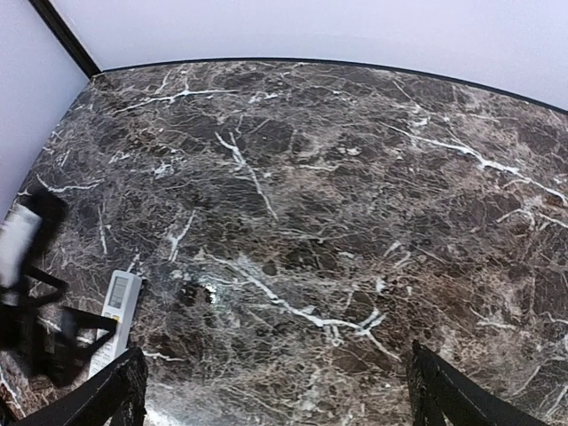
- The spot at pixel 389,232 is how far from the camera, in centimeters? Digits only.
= 30.7
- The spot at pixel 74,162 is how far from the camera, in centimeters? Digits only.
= 47.6
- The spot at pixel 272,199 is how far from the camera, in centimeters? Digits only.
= 35.3
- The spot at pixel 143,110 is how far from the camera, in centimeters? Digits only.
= 48.9
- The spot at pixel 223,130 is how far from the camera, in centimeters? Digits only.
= 41.9
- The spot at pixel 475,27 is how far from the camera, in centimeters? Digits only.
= 31.3
